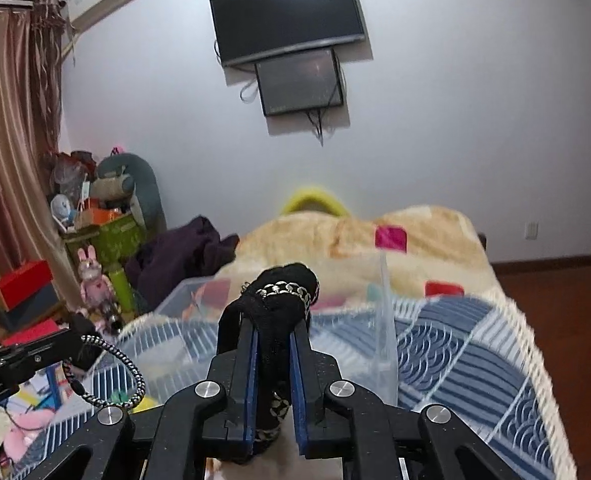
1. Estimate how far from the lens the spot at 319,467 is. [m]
0.156 m from the camera.
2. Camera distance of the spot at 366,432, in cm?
6.1 cm from the camera.
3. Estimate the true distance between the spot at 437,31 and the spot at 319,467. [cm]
Around 171.3 cm.
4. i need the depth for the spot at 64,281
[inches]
The camera is 58.1 in from the spot at 64,281.
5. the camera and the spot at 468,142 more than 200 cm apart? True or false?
False.
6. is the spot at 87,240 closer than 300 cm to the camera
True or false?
True.
